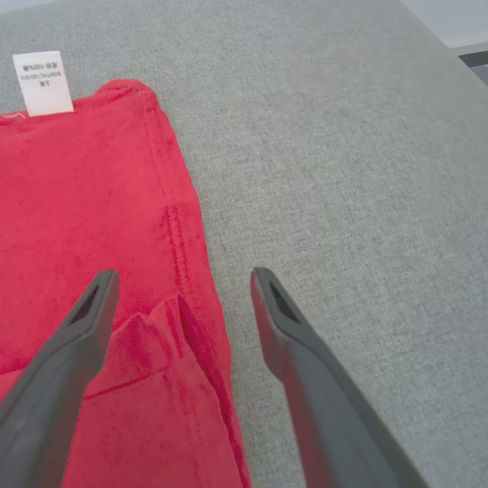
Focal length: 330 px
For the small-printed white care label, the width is 2.7 cm.
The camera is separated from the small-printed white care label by 18.6 cm.
